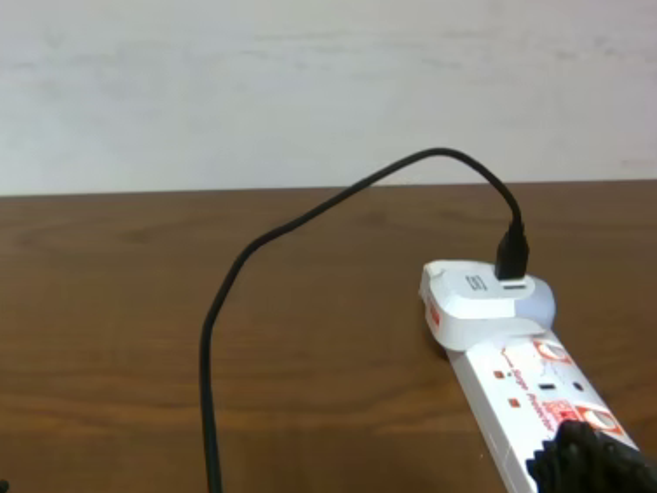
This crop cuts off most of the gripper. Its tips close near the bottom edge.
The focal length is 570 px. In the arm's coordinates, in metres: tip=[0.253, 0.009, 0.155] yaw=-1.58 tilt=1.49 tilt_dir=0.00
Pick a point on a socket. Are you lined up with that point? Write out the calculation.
Socket: at (516, 375)
Where the gripper would land, going straight down: below the image
Error right in the image ≈ 0.139 m
Error up in the image ≈ 0.180 m
Image right, in the arm's axes = (cos(yaw), sin(yaw)) = (cos(-1.58), sin(-1.58)) = (-0.009, -1.000)
Image up, in the arm's axes = (-sin(yaw), cos(yaw)) = (1.000, -0.009)
Move = error right × image right + error up × image up = 0.139 × (-0.009, -1.000) + 0.180 × (1.000, -0.009) = (0.179, -0.141) m
Target = tip + move = (0.253, 0.009) + (0.179, -0.141) = (0.432, -0.132) m
Length of the move = √(0.179² + (-0.141)²) = 0.228 m
Lined up (within 0.02 m)? 0.228 ≥ 0.02, so no
